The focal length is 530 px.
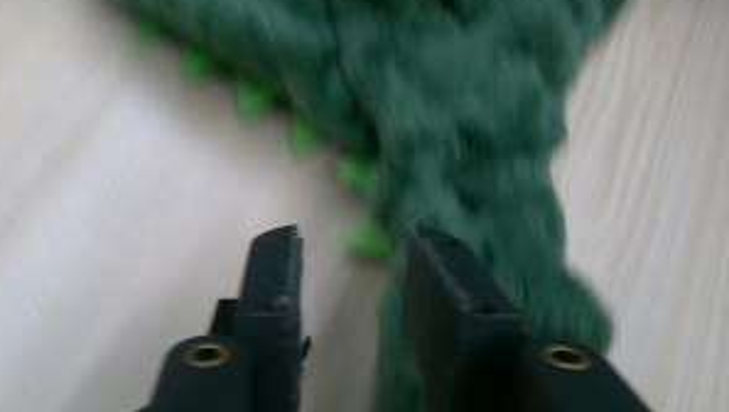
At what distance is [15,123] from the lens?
5.68 inches

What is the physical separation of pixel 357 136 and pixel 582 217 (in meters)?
0.083

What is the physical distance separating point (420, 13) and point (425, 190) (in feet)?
0.205

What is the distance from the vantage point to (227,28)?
0.156 meters

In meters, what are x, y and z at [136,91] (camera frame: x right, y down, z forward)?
(-0.070, -0.035, 0.159)

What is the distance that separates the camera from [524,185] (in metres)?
0.147

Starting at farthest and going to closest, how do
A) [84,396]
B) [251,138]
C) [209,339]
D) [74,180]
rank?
[251,138] > [74,180] > [84,396] > [209,339]

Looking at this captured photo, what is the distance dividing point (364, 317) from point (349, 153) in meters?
0.051

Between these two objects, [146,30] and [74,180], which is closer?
[74,180]

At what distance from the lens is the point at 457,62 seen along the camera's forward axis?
159 mm

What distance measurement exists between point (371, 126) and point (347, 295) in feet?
0.160

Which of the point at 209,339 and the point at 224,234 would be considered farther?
the point at 224,234

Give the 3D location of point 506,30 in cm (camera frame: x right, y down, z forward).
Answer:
(4.3, -5.4, 17.3)

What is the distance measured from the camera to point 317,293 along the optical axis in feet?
0.489

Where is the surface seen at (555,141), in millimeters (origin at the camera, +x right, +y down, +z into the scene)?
(54, -18, 161)

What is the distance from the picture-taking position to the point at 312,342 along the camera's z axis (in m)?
0.143

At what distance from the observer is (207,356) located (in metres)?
0.070

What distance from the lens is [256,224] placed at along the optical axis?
0.152m

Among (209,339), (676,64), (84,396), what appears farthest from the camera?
(676,64)

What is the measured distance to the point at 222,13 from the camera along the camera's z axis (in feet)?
0.509

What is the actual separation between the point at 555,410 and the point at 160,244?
11.2 centimetres

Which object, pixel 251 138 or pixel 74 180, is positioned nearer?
pixel 74 180

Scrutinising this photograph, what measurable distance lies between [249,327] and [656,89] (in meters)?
0.204
